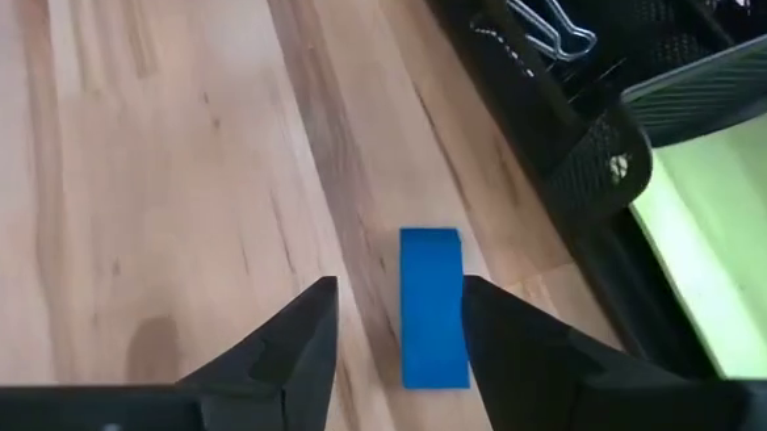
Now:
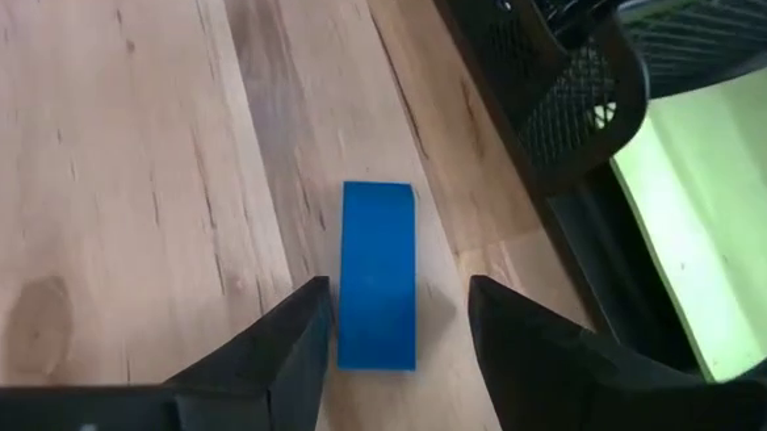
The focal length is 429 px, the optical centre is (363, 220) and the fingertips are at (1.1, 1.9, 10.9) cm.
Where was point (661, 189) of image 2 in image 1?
[676, 227]
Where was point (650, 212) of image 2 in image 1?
[667, 246]
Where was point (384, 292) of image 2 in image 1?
[437, 321]
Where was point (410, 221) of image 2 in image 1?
[457, 259]
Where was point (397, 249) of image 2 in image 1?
[451, 286]
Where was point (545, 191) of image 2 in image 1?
[573, 232]
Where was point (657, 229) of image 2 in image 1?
[674, 261]
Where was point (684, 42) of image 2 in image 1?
[685, 105]
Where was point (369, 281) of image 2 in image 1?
[425, 312]
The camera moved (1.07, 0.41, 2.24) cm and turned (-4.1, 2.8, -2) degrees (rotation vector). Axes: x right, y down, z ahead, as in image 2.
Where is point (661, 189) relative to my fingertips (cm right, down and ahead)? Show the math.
Same point in image 1: (676, 227)
Lens distortion: small
With the camera's turn undone = (676, 227) rotated by (4.1, -2.8, 2) degrees = (645, 207)
Shift in y = 207 - 189 = 18 px
Pixels from centre = 207 - 220 = -13 px
Depth = (focal length * move down - pixels from centre * move ahead) / shift = (429 * 0.41 - (-13) * 2.24) / 18 = (175.89 - (-29.12)) / 18 = 205.01 / 18 = 11.4 cm
Right of the camera = (x - centre x) * depth / focal length = (661 - 363) * 11.4 / 429 = 7.9 cm
Down from the camera = (y - centre y) * depth / focal length = (189 - 220) * 11.4 / 429 = -0.8 cm
From the fingertips = (right, down, depth) - fingertips = (7.9, -0.8, 11.4) - (1.1, 1.9, 10.9) = (6.8, -2.7, 0.5) cm
Between the fingers? no
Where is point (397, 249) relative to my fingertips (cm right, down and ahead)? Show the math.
Same point in image 1: (451, 286)
Lens distortion: small
With the camera's turn undone = (451, 286) rotated by (4.1, -2.8, 2) degrees = (427, 257)
Shift in x = 427 - 397 = 30 px
Pixels from centre = 427 - 363 = 64 px
Depth = (focal length * move right - pixels from centre * move ahead) / shift = (429 * 1.07 - 64 * 2.24) / 30 = (459.03 - 143.36) / 30 = 315.67 / 30 = 10.5 cm
Right of the camera = (x - centre x) * depth / focal length = (397 - 363) * 10.5 / 429 = 0.8 cm
Down from the camera = (y - centre y) * depth / focal length = (249 - 220) * 10.5 / 429 = 0.7 cm
From the fingertips = (right, down, depth) - fingertips = (0.8, 0.7, 10.5) - (1.1, 1.9, 10.9) = (-0.3, -1.2, -0.4) cm
Between the fingers? maybe
